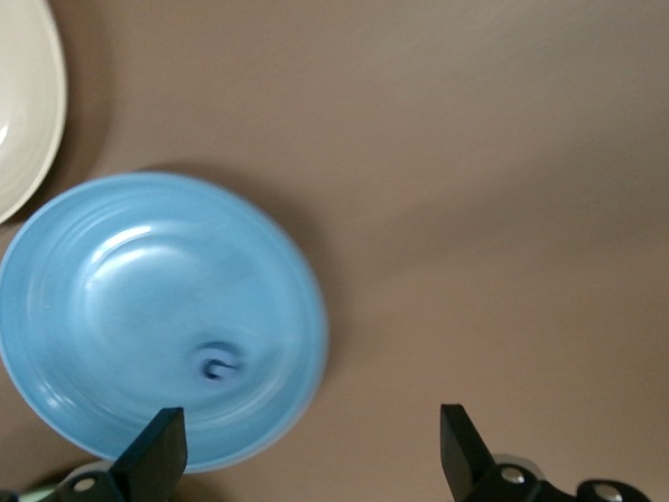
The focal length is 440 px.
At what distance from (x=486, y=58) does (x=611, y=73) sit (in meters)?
0.08

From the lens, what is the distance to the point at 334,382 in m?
0.31

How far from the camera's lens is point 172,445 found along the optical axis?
137mm

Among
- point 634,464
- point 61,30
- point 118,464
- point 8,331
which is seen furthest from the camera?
point 634,464

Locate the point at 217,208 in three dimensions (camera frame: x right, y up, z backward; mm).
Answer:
(-71, 26, -267)

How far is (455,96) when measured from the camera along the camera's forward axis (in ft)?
0.85

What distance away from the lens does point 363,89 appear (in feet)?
0.84

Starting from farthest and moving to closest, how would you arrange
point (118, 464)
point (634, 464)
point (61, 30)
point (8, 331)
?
point (634, 464) > point (8, 331) > point (61, 30) > point (118, 464)

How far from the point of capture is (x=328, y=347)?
0.991ft

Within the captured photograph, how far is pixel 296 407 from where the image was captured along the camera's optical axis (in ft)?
0.93

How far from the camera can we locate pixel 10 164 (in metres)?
0.26

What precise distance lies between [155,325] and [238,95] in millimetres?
159

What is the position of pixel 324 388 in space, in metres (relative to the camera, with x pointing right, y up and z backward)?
(-0.007, -0.099, -0.311)

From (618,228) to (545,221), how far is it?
2.00 inches

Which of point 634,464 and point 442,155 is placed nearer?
point 442,155

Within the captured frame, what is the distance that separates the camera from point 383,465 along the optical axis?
0.33 meters

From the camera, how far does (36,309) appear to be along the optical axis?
28.0 centimetres

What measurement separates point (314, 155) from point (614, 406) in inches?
11.42

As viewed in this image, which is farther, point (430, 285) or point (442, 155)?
point (430, 285)

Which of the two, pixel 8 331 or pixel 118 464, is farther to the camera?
pixel 8 331

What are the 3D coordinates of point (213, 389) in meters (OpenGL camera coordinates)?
(-0.084, -0.096, -0.302)

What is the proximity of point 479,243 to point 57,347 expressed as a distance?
28.8 cm

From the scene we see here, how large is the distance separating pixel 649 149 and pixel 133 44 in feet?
1.05
